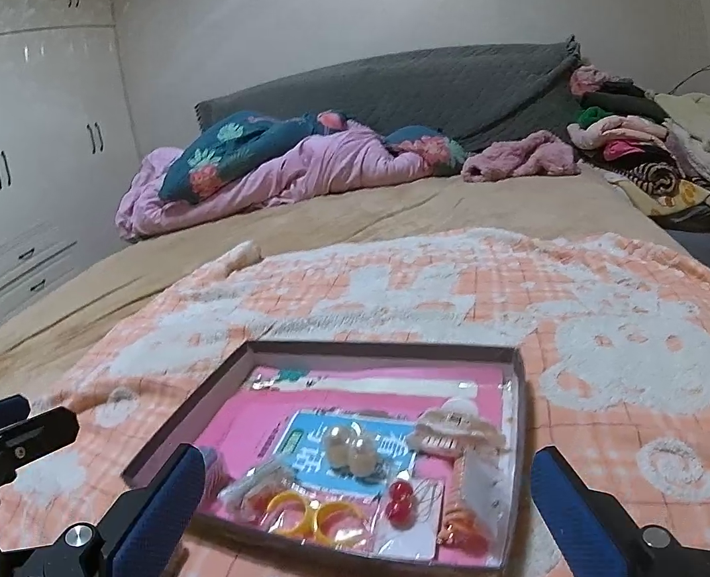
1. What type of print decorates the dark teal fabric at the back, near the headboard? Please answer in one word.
Floral
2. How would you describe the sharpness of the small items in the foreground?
Somewhat soft and blurry
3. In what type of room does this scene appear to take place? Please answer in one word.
Bedroom
4. Is the point at (x=473, y=86) in excess of 100 inches from the lens?
no
